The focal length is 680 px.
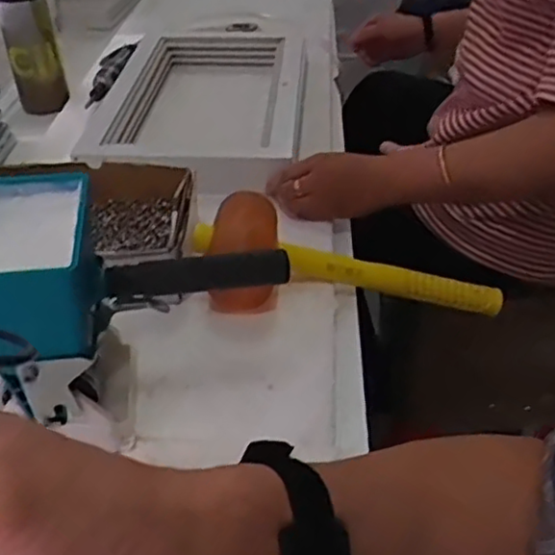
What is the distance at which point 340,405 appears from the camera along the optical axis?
0.574 meters

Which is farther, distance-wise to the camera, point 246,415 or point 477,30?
point 477,30

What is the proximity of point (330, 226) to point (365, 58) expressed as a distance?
0.631 metres

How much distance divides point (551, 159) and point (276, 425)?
1.340ft

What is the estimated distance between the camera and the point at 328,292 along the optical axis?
2.211ft

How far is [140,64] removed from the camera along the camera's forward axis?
108.8cm

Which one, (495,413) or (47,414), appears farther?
(495,413)

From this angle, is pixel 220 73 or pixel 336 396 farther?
pixel 220 73

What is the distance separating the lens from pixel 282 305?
2.111 feet

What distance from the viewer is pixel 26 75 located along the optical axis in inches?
41.50

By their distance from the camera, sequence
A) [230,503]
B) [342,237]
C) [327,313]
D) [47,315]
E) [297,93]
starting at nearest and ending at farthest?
1. [230,503]
2. [47,315]
3. [327,313]
4. [342,237]
5. [297,93]

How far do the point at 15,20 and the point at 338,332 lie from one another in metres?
0.728

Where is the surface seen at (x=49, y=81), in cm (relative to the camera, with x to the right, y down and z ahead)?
(-35.3, -30.4, 105.8)

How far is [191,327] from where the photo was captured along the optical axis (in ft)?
2.029

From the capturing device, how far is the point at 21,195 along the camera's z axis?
19.19 inches

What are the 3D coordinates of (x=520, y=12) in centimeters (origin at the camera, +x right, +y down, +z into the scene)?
(26.7, -29.1, 75.3)

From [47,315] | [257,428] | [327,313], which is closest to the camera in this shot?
[47,315]

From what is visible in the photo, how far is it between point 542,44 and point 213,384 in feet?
1.728

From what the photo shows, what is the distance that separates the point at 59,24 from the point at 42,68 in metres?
0.423

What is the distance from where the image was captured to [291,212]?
783mm

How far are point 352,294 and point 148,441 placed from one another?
265 mm

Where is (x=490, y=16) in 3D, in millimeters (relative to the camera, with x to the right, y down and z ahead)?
(257, -315, 830)

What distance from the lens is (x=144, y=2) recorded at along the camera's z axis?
155.5 cm
